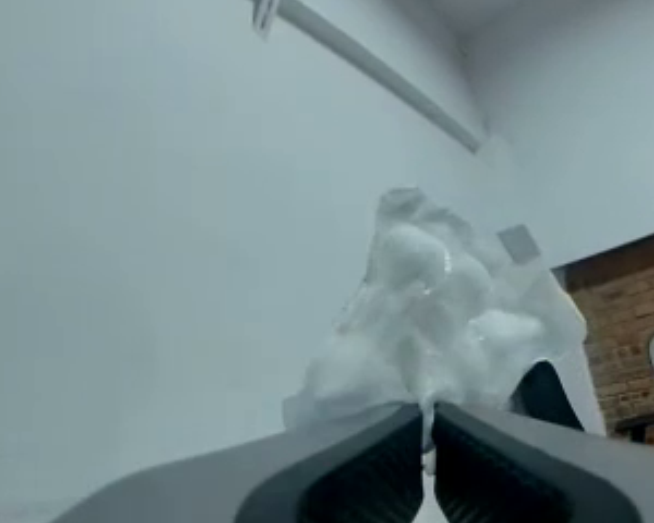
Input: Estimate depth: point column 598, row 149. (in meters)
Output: 1.195 m.
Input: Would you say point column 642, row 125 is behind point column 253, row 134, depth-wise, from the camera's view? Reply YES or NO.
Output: YES.
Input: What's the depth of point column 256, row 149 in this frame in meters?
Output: 0.674 m.
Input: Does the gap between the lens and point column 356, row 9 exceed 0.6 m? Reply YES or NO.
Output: YES.
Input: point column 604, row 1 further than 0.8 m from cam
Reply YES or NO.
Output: YES.
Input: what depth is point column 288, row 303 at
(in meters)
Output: Around 0.622 m.
